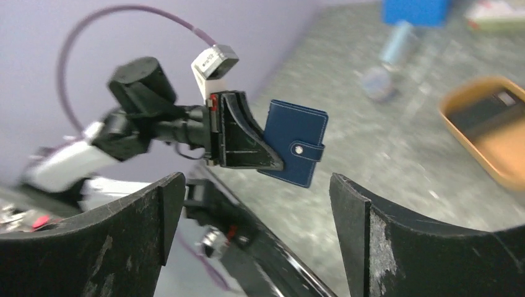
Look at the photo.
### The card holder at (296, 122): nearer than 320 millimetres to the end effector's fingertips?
yes

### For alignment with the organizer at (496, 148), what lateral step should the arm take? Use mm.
355 millimetres right or so.

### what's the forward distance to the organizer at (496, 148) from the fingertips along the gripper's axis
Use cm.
Around 18 centimetres forward.

